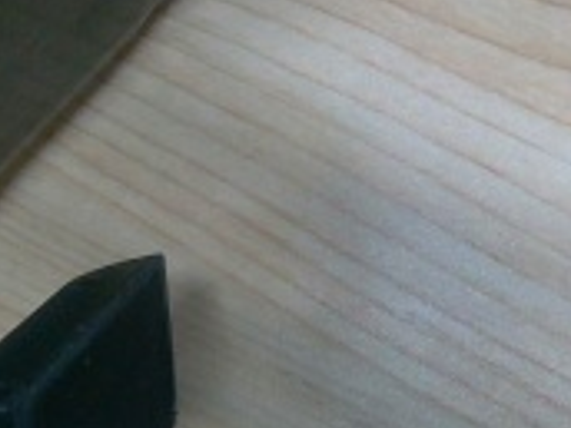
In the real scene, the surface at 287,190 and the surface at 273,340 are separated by 26 mm, point to point.
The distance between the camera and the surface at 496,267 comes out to 109 mm.
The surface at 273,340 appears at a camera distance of 107 mm.
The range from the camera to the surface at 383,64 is 133 mm.
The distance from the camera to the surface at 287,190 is 121 mm.
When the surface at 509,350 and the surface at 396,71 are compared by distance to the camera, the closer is the surface at 509,350.
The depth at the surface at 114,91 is 136 mm.
